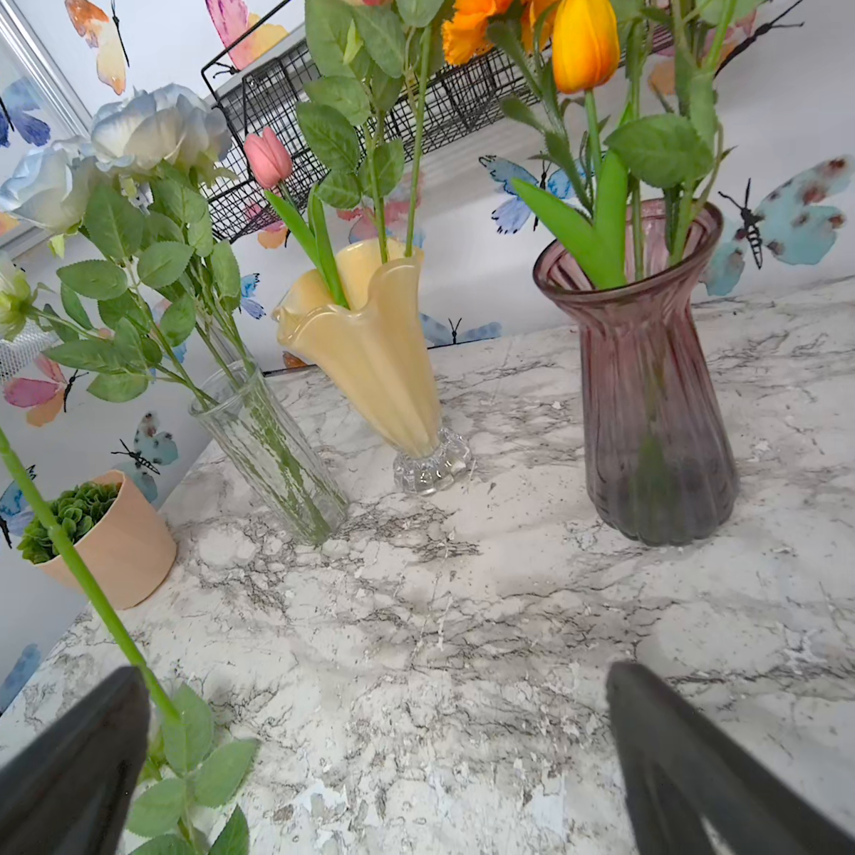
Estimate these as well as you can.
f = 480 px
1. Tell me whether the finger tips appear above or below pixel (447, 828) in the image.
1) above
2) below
1
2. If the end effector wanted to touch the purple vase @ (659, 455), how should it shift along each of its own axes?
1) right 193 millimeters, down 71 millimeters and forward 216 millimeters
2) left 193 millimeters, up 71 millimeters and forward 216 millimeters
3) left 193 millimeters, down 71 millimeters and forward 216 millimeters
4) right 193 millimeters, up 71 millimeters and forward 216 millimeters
1
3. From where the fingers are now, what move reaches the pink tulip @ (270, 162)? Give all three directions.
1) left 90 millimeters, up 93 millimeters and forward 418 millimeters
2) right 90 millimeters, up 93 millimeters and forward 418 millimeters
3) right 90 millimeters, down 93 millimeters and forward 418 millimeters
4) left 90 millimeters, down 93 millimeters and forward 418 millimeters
1
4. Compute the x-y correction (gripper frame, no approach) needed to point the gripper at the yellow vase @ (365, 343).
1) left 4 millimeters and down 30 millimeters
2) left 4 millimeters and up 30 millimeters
1
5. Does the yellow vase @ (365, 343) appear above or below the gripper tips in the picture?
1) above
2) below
1
